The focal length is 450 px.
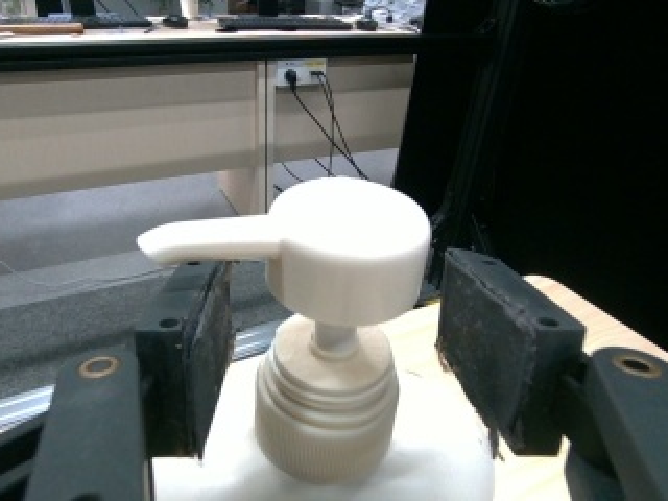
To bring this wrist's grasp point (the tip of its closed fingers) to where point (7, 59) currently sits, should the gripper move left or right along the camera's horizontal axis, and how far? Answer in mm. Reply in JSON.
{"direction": "left", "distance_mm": 530}

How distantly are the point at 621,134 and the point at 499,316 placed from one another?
45.02 inches

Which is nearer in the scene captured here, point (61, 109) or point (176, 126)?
point (61, 109)

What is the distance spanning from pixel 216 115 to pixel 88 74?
369 mm

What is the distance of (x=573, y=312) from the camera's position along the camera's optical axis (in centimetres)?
48.1

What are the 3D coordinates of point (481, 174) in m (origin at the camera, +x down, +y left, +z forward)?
(-0.215, -0.411, 1.309)

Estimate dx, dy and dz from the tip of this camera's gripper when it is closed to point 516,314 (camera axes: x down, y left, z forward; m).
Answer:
(0.003, -0.030, -0.034)

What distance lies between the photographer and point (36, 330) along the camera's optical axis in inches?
48.98

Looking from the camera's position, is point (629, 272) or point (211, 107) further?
point (211, 107)

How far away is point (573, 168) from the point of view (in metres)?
1.134

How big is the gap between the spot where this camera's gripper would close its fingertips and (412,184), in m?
1.294

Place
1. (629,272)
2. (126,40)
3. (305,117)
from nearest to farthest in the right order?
(126,40) < (629,272) < (305,117)

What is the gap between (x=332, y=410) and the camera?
0.309ft

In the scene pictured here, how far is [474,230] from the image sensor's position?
1.403m

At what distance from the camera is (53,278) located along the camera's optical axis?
1.447 metres

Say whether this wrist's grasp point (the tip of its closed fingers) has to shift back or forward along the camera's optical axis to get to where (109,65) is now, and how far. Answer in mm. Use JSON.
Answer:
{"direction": "forward", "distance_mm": 653}

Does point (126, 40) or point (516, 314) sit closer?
point (516, 314)

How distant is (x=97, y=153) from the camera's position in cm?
127.9

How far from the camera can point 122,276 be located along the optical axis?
1488 mm

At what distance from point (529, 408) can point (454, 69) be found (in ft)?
4.098

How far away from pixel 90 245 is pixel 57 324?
43.6 centimetres

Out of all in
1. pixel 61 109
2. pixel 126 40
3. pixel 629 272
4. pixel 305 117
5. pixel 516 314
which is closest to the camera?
pixel 516 314

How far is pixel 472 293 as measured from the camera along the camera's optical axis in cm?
9.4

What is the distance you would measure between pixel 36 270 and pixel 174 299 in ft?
5.611

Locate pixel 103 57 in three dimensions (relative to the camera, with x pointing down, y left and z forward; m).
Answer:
(-0.337, 0.403, 0.759)

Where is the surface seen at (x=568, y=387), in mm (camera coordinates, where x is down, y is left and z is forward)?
(22, -37, 74)

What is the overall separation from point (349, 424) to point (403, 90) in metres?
1.679
